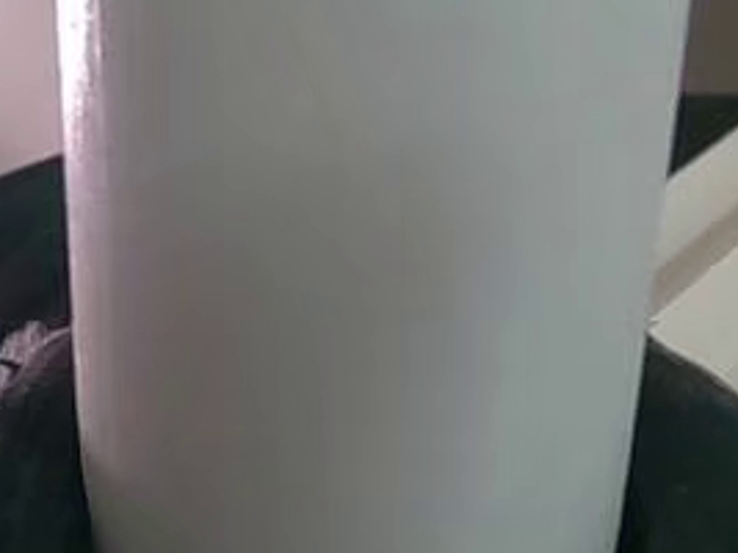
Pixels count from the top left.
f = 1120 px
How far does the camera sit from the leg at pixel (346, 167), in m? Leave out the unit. 0.058
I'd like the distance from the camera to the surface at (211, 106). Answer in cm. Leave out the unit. 5.8
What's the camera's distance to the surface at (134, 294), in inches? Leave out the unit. 2.5
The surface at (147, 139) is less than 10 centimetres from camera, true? Yes
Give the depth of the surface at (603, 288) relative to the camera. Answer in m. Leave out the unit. 0.065
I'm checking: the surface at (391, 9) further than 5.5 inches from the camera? No
